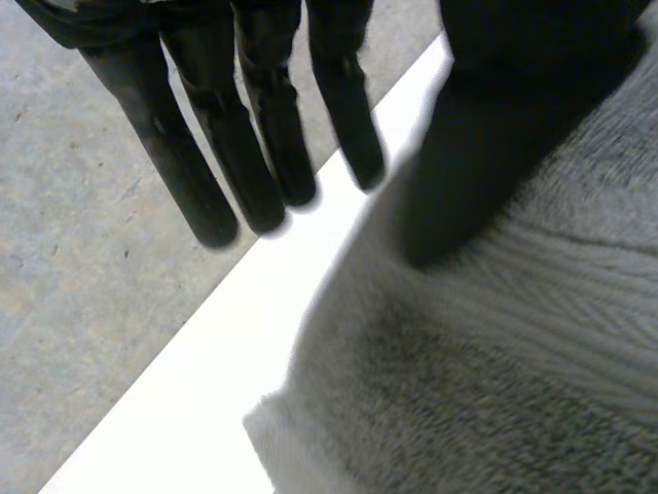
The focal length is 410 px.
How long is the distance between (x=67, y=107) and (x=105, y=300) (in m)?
0.203

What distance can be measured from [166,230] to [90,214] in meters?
0.076

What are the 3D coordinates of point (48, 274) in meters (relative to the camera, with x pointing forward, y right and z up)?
(0.406, -0.286, -0.024)

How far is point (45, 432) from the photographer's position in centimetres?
40.7

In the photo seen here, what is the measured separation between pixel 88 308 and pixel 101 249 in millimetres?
63

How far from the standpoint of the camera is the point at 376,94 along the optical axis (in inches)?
23.14

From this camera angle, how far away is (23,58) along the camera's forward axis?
393 millimetres

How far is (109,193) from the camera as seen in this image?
430 millimetres

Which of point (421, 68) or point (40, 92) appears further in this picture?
point (421, 68)

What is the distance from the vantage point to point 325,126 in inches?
21.74

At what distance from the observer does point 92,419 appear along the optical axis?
0.425 metres

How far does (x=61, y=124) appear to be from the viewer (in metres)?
0.408

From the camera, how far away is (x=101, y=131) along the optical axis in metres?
0.425

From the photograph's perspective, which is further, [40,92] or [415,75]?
[415,75]

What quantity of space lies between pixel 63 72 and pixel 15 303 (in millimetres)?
237

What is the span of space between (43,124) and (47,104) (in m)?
0.020

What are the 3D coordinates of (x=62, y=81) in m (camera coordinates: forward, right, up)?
(0.408, -0.274, 0.172)

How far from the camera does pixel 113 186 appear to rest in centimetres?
43.2

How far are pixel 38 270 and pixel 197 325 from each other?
0.166m

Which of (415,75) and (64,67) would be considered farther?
(415,75)

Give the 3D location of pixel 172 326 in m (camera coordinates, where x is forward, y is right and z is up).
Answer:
(0.460, -0.181, -0.087)
